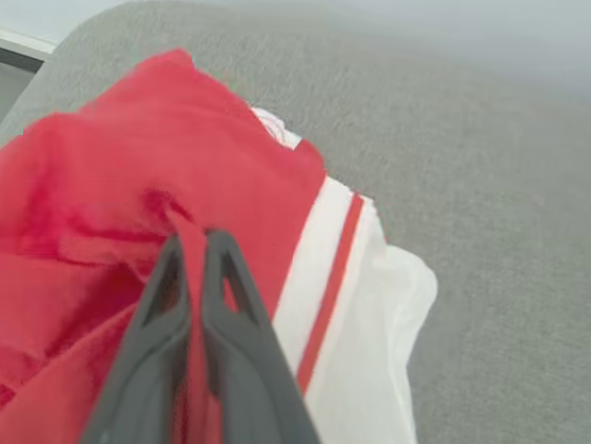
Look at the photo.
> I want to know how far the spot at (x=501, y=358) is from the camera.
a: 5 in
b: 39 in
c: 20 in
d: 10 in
d
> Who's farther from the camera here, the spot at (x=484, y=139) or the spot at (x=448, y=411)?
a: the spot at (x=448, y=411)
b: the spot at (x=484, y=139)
b
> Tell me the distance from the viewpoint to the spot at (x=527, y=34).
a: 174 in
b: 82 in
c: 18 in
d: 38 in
c
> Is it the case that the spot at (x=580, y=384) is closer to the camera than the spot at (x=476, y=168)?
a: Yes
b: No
a
